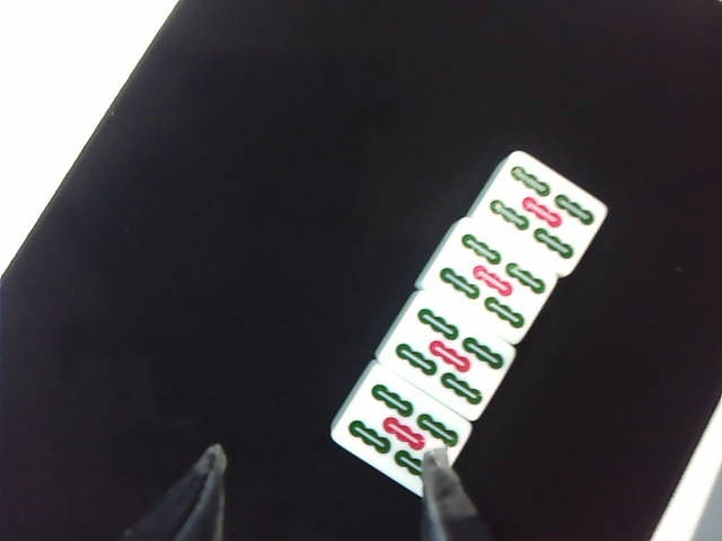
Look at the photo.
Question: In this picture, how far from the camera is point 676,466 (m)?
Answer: 0.220 m

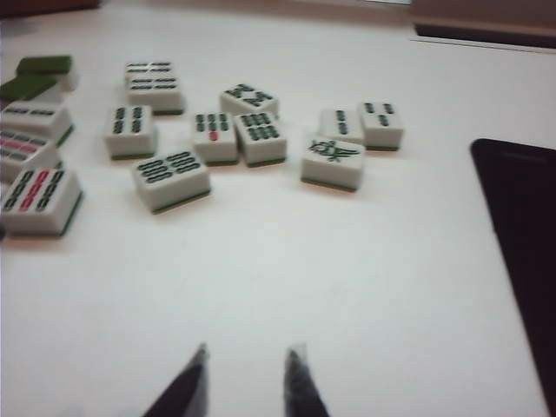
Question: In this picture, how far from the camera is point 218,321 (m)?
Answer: 0.206 m

